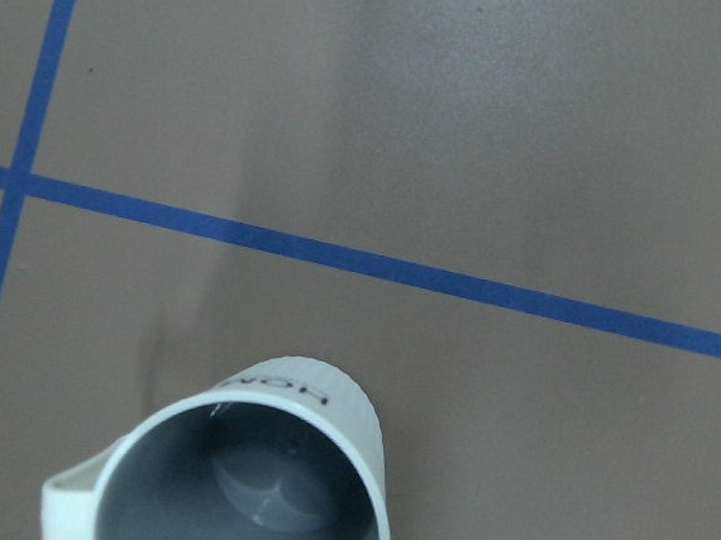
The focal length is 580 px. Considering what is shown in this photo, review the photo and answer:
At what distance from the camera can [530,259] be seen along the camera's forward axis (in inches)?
10.01

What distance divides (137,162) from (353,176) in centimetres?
9.8

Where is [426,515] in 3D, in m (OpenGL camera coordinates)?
(0.029, -0.107, -0.255)

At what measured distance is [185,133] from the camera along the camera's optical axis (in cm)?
26.3

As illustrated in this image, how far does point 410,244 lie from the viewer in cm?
25.7

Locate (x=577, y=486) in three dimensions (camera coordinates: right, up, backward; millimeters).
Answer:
(93, -93, -252)

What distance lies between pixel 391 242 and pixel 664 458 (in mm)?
149

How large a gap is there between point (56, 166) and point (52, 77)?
0.134 ft

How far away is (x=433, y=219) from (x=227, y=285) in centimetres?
9.6

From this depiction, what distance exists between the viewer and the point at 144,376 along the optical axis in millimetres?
263

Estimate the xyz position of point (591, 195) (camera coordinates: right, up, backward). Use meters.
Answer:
(0.100, 0.032, -0.253)

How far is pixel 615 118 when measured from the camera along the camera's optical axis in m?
0.253

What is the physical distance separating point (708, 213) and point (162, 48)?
0.252 metres

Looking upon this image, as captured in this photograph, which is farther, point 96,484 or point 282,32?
point 282,32

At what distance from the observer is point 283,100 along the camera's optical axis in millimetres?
261

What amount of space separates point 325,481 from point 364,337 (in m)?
0.064

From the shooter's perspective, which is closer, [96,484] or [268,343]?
[96,484]

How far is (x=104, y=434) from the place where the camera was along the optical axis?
0.263m

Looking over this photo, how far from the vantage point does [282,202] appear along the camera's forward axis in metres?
0.260

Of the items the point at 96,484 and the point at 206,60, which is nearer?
the point at 96,484

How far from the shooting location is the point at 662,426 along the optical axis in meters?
0.250
